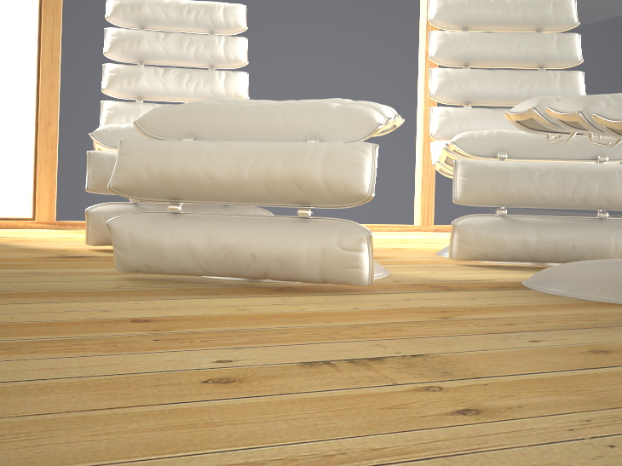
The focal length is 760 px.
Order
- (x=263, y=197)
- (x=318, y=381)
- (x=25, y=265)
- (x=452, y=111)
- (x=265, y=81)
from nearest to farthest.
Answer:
(x=318, y=381) → (x=263, y=197) → (x=25, y=265) → (x=452, y=111) → (x=265, y=81)

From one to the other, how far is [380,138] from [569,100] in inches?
90.7

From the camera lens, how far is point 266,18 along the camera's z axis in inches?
140

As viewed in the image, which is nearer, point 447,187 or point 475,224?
point 475,224

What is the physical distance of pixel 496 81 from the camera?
272 centimetres

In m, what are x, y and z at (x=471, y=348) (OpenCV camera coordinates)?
(0.21, 0.15, 1.01)

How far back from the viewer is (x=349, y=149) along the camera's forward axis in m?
1.48

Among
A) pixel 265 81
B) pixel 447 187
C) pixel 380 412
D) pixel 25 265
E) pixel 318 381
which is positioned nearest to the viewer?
pixel 380 412

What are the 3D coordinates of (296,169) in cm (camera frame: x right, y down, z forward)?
(-3, -12, 148)

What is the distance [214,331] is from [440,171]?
1.66 meters

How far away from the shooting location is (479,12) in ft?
9.23

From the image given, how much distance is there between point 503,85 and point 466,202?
80 cm

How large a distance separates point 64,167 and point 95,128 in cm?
22

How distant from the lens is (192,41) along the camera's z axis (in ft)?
9.69

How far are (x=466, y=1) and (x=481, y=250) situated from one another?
1168 millimetres

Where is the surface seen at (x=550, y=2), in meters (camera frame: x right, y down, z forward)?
(0.91, -0.87, 2.81)

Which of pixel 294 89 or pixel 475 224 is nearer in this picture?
pixel 475 224

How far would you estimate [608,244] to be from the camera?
2087mm

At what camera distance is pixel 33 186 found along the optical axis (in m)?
3.23

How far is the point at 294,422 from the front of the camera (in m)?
0.67

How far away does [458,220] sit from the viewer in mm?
2131

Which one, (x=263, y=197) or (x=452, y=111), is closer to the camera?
(x=263, y=197)

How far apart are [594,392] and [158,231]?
3.23 feet
